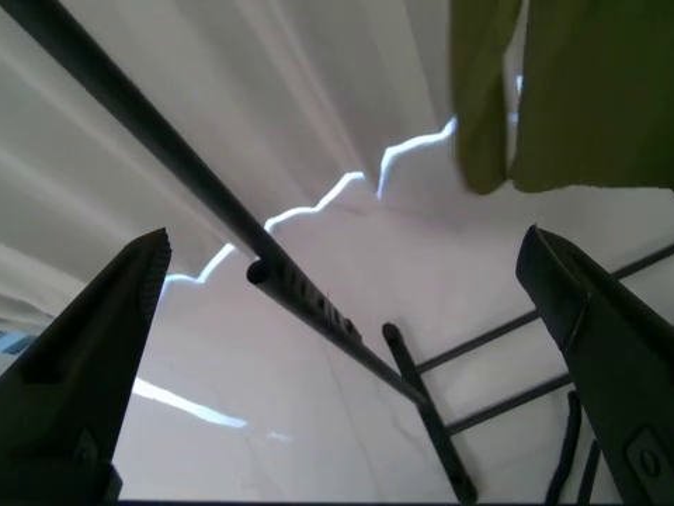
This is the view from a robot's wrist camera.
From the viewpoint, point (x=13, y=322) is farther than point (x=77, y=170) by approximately 325mm.
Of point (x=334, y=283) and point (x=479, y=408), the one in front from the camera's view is point (x=479, y=408).
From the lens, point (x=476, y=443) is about 956mm away.
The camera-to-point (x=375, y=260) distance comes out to 1227mm.
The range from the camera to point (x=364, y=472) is 1000mm.
